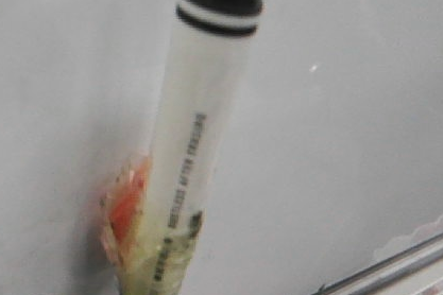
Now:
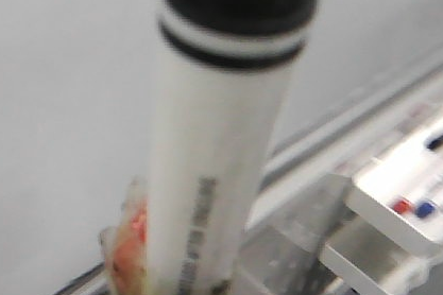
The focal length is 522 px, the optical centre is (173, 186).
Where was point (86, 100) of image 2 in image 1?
[262, 189]
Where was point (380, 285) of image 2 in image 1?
out of view
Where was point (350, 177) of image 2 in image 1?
out of view
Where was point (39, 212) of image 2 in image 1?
[195, 280]
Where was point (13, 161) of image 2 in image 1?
hidden
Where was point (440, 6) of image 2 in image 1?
out of view
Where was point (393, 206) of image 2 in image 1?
out of view
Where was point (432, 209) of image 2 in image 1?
out of view
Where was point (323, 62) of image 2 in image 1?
out of view
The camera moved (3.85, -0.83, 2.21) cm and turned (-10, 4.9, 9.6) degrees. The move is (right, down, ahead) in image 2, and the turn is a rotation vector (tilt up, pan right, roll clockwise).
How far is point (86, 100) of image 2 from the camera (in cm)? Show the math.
Same point in image 1: (262, 189)
Lens distortion: small
Corrected for the turn = (262, 189) rotated by (10, -4.9, -9.6) degrees = (209, 87)
Parallax in x = 209 - 86 = 123 px
Pixels from centre = 209 - 173 = 36 px
Depth = (focal length × move right - pixels from centre × move ahead) / parallax = (522 × 3.85 - 36 × 2.21) / 123 = (2009.7 - 79.56) / 123 = 1930.14 / 123 = 15.7 cm
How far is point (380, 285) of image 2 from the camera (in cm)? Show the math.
Same point in image 1: out of view, so can't triangulate
Depth by eye ≈ 49.1 cm
